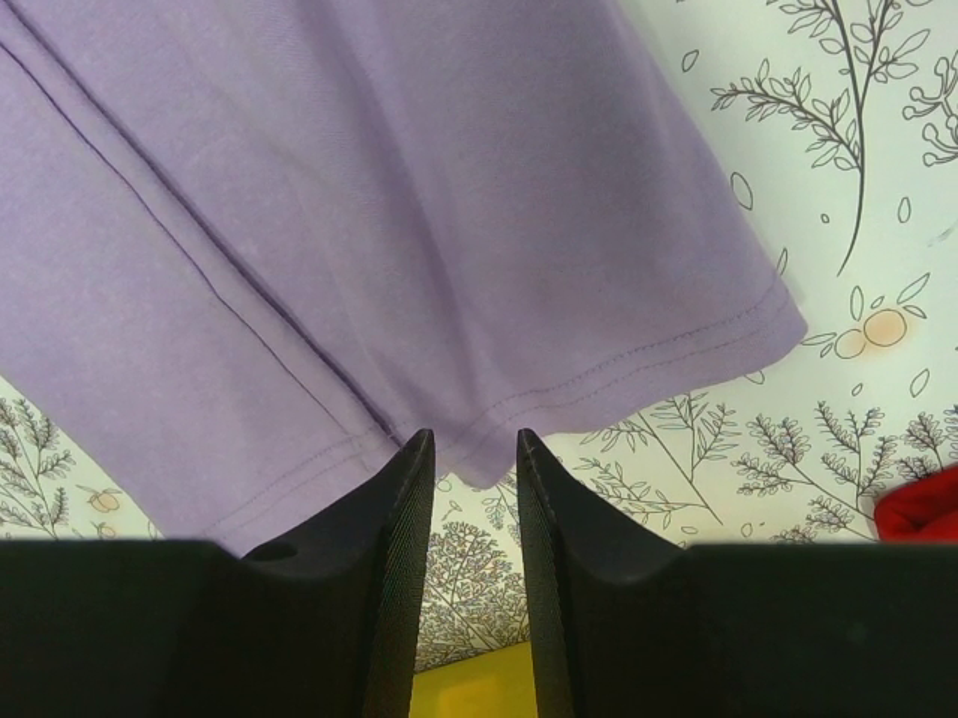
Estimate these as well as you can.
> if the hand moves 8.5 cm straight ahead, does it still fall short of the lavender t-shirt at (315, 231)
Nope.
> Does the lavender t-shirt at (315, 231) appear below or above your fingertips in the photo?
Above.
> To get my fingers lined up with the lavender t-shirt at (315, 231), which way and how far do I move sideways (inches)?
1.9 to the left
